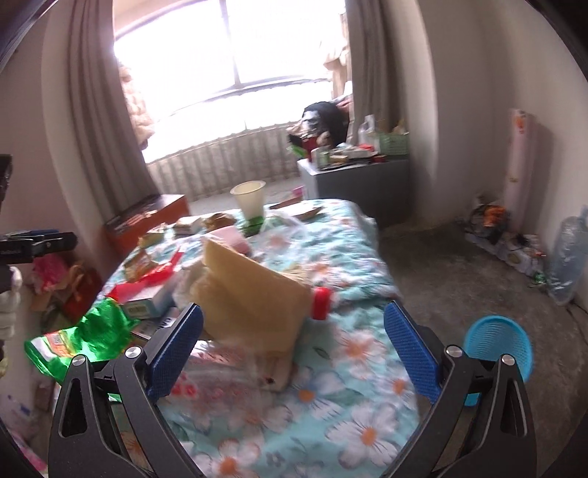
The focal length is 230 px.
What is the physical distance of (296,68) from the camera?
188.8 cm

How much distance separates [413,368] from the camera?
0.07 m

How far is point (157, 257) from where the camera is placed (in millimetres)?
463

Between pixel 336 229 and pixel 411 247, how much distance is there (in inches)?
34.62

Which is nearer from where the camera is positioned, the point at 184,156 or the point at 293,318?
the point at 293,318

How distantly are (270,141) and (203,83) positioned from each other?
39.47 inches

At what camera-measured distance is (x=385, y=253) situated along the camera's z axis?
3.611ft

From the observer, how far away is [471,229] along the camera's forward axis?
94.0 cm

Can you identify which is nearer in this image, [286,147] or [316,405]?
[316,405]

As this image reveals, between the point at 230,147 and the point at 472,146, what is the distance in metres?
2.15

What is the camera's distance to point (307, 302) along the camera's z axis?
0.820 ft

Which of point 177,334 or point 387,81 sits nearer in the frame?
point 177,334

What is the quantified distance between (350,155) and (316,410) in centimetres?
119.0

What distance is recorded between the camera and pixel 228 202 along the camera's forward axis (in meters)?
2.10

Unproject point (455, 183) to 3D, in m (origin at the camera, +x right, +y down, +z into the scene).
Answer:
(0.988, -0.362, 1.069)

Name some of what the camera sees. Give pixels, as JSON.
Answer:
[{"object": "blue bin", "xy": [496, 346]}]

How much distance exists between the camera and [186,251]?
0.45m

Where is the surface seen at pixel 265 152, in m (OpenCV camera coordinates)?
(-0.271, -0.957, 2.232)
